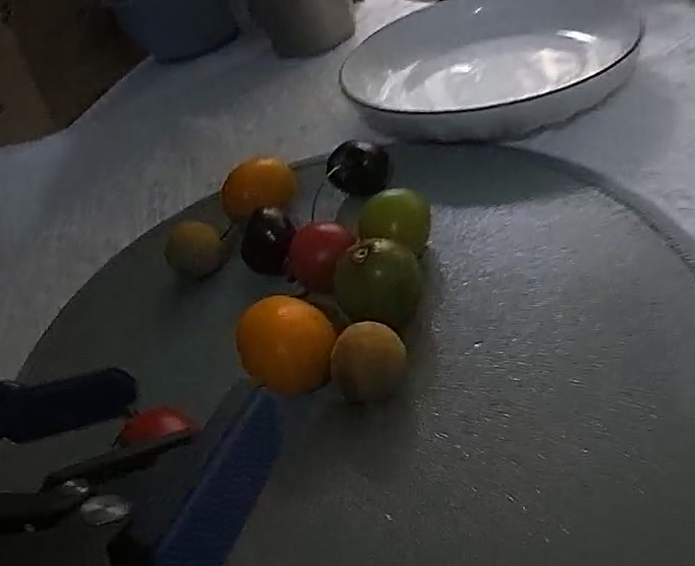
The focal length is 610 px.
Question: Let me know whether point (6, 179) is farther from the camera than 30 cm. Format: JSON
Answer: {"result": true}

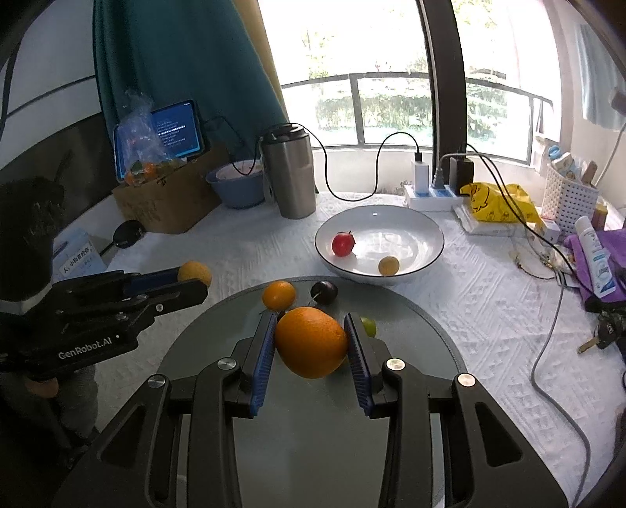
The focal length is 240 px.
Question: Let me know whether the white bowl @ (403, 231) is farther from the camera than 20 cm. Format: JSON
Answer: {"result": true}

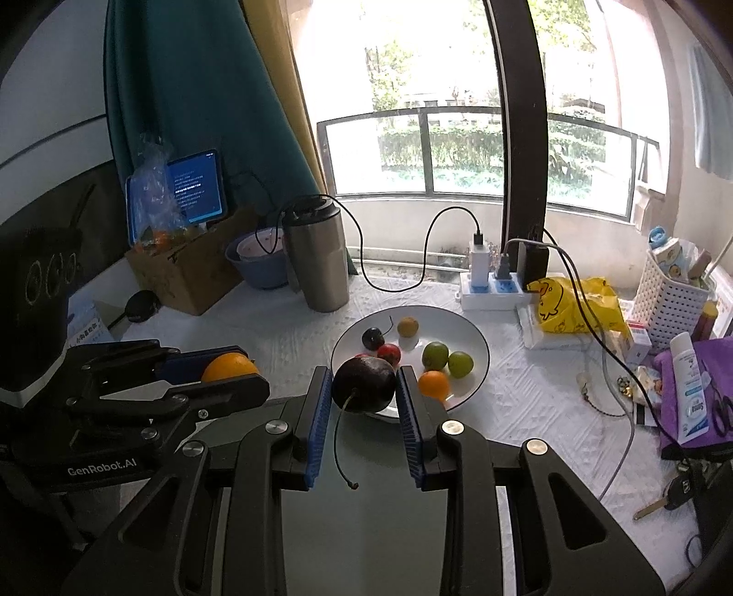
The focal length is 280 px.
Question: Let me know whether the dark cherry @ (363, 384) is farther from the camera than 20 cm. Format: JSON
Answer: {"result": false}

